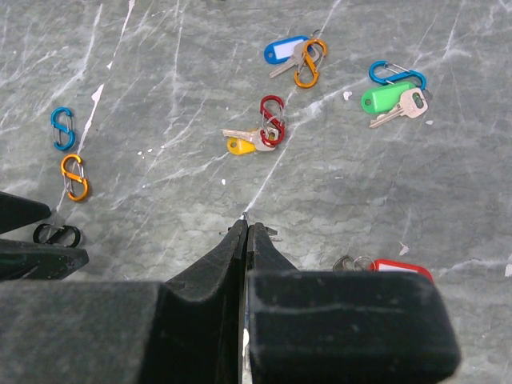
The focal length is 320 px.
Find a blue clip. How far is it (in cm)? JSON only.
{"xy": [408, 74], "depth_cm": 28.5}
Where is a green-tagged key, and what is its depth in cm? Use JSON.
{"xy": [379, 99], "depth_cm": 28.1}
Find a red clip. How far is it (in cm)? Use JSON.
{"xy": [278, 123], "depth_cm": 29.0}
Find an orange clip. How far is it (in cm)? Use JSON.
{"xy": [81, 179], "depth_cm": 31.0}
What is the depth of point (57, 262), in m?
0.238
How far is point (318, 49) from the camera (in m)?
0.309
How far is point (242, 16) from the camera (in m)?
0.336
